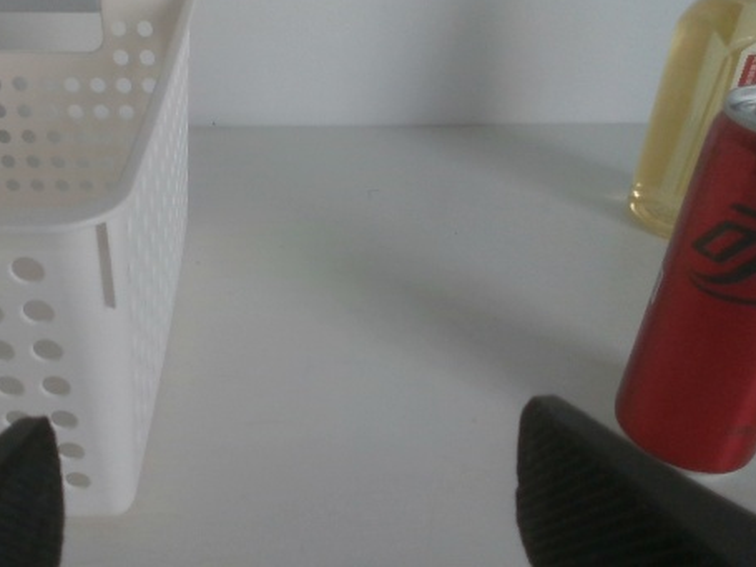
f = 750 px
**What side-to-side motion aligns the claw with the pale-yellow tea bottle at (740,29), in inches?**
right: 9.8

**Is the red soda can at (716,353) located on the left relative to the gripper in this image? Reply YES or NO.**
NO

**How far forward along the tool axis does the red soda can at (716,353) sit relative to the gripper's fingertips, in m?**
0.143

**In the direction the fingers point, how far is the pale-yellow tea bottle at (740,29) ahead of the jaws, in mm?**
325

